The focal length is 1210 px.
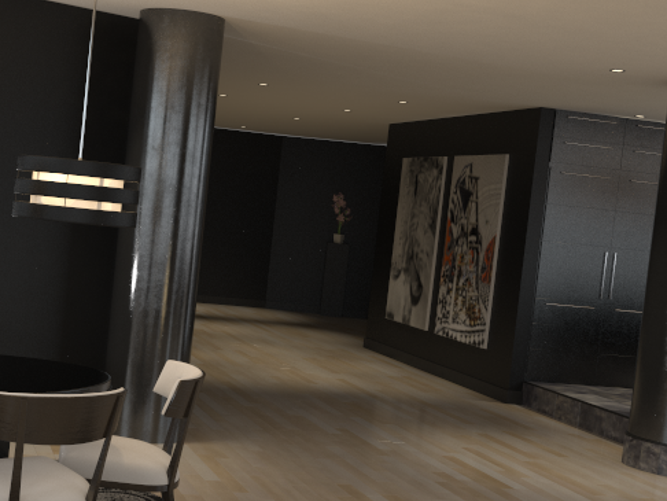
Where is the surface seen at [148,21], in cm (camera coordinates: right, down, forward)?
(-116, -144, 757)

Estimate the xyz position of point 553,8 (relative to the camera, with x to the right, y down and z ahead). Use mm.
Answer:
(1129, -1250, 6468)

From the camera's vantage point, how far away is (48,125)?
25.1 ft

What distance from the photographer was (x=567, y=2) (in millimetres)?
6251

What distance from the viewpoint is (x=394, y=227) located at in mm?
14363

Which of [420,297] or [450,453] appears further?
[420,297]

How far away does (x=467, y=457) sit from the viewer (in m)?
8.45

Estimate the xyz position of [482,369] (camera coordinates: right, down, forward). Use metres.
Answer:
(1.42, 1.16, 11.91)

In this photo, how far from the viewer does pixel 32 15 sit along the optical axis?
24.7 ft

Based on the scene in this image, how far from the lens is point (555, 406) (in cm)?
1086

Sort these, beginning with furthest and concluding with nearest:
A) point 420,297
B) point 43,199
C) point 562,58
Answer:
point 420,297
point 562,58
point 43,199

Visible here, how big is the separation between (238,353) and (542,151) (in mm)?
3837

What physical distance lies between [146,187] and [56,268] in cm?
85

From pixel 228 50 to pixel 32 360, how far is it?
4.46 meters

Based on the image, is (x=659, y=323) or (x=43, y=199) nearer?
(x=43, y=199)

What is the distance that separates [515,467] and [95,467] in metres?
3.97

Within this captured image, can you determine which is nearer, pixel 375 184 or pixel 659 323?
pixel 659 323

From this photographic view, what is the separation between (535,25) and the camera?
23.0 ft

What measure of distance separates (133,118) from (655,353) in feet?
13.1

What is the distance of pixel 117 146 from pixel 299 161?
36.6 feet

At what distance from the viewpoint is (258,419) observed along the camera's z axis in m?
8.97

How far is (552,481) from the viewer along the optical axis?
799 centimetres

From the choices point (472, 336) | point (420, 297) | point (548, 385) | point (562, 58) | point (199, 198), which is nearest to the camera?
point (199, 198)
